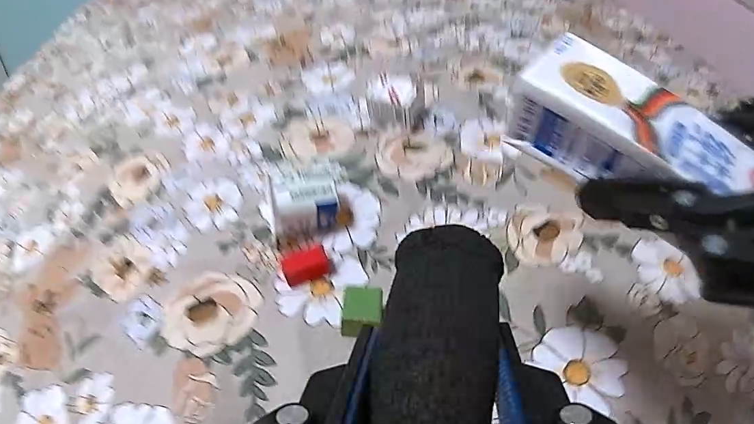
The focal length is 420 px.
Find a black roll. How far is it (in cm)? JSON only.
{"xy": [435, 358], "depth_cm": 9.3}
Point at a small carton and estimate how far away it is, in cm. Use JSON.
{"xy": [587, 115], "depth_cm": 14.1}
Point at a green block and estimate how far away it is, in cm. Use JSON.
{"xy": [363, 303], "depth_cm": 30.3}
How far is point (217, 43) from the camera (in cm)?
66.0
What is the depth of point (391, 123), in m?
0.487
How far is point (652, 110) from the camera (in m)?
0.148
